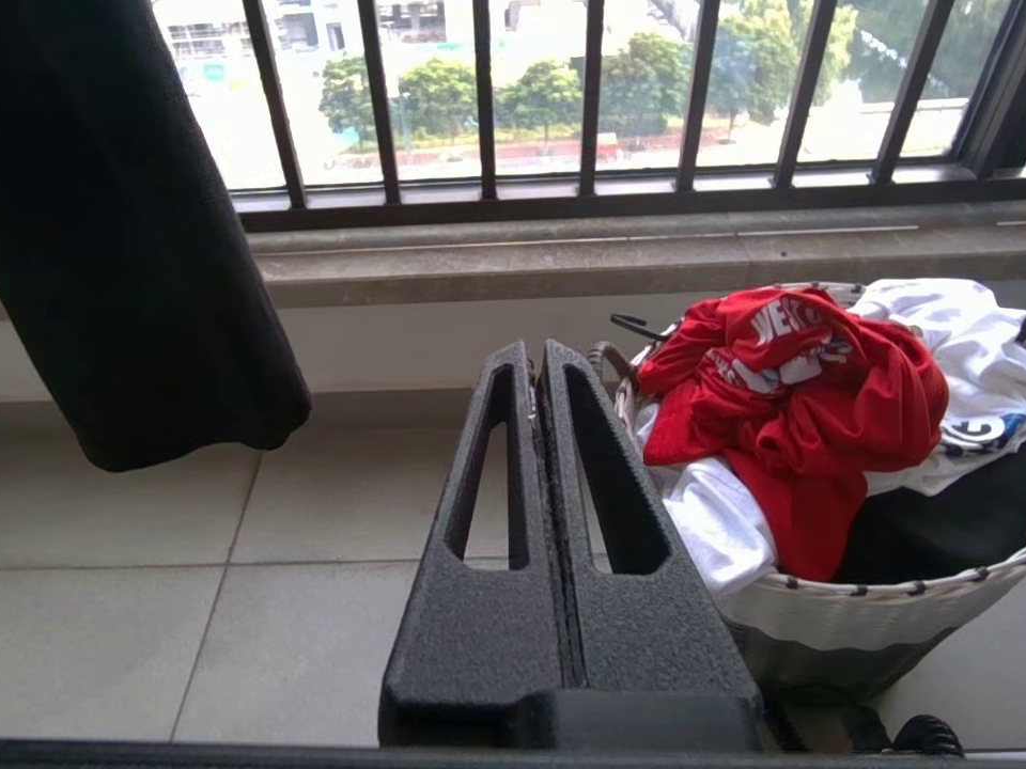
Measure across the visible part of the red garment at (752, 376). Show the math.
Actual size ≈ 19.0 cm
Edges: (683, 321), (871, 470)
Apparent size = √((871 − 683)² + (470 − 321)²) = 240 px
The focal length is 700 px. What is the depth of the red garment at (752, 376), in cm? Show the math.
Depth = focal length × actual size / apparent size = 700 × 19.0 / 240 = 55.4 cm
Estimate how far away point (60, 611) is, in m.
0.868
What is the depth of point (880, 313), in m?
0.641
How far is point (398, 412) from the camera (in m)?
1.041
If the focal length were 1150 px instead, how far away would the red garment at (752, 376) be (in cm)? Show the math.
Depth = focal length × actual size / apparent size = 1150 × 19.0 / 240 = 91.0 cm
